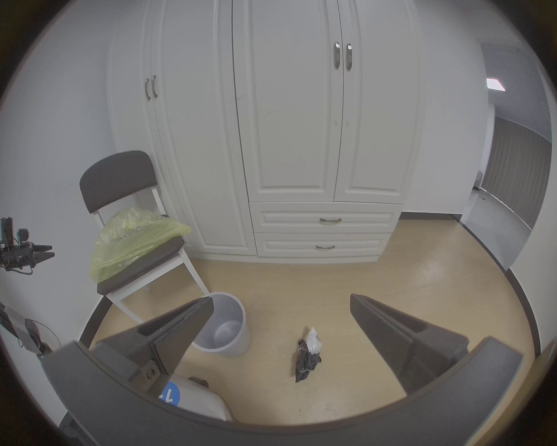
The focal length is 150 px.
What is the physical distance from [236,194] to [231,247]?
36.3 cm

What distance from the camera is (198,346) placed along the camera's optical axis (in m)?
0.358

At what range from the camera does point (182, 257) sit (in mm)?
516

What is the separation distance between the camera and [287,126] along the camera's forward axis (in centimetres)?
50.8

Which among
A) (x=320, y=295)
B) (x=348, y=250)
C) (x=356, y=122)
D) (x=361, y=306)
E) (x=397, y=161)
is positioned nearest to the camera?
(x=361, y=306)

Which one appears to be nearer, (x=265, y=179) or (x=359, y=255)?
(x=265, y=179)

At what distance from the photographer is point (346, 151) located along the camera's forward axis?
543 mm

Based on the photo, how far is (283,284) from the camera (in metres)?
0.830

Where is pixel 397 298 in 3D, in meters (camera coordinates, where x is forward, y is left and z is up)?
(0.666, -0.682, -0.430)

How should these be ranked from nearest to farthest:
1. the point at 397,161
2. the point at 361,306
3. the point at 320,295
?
the point at 361,306 < the point at 397,161 < the point at 320,295

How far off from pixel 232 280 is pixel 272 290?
0.825ft

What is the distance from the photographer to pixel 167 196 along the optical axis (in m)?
0.708

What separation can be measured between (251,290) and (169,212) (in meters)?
0.669

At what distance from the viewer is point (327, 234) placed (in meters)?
0.782

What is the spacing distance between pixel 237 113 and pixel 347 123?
42.4 centimetres

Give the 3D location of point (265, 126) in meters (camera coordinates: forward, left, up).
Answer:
(0.511, 0.051, 0.370)

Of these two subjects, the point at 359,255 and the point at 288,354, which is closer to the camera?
the point at 288,354

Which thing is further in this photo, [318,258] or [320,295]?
[318,258]

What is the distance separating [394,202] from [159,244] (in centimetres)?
105.1

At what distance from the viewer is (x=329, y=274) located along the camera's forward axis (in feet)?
2.847

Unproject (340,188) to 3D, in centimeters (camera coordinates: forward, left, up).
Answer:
(63.7, -27.5, 15.5)

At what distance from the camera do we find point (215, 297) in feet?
1.749

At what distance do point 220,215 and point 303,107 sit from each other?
2.068ft
